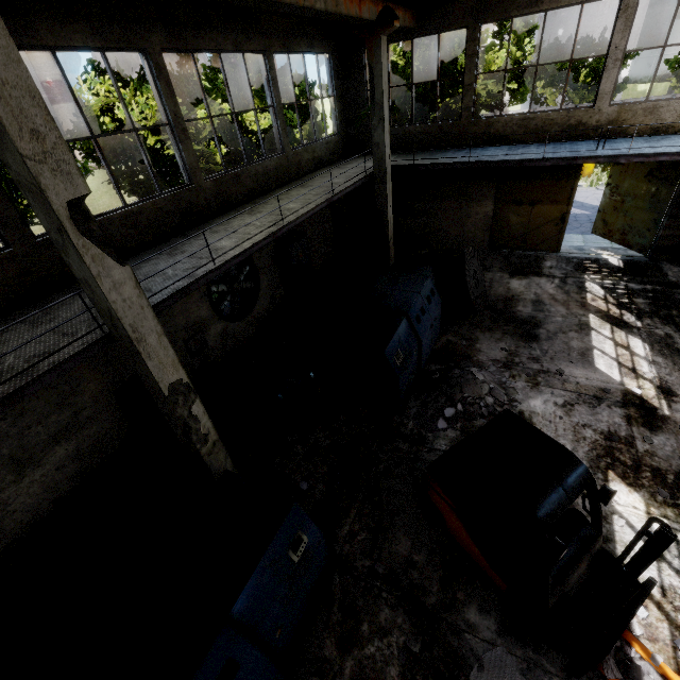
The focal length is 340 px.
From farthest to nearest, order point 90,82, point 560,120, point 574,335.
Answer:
1. point 90,82
2. point 560,120
3. point 574,335

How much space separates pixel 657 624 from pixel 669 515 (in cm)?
185

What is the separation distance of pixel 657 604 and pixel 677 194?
41.1 feet

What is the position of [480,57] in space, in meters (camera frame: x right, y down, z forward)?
(7.00, -14.03, 16.91)

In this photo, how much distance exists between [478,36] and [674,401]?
12.2 meters

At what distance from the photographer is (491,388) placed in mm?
8086

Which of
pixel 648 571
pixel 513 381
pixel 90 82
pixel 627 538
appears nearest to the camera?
pixel 648 571

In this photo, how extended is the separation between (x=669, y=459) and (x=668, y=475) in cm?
40

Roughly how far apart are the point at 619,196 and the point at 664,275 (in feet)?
12.7

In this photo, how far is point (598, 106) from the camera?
10.8 m

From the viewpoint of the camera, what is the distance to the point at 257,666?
3957 millimetres

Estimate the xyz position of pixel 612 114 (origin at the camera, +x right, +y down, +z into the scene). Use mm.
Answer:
(8642, -7159, 10781)

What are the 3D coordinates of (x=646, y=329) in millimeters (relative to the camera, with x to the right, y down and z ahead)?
(8579, -282, 9516)

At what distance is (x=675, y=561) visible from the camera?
5211 mm

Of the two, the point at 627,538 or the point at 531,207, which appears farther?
the point at 531,207

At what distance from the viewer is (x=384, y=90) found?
10320 mm

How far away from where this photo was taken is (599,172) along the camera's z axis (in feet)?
76.6

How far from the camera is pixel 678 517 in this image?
568cm

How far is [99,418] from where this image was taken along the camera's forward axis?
24.3ft

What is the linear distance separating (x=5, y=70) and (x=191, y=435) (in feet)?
16.7

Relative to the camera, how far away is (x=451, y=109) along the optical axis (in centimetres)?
1648

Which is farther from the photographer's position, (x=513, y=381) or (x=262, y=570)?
(x=513, y=381)

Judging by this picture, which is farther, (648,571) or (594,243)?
(594,243)
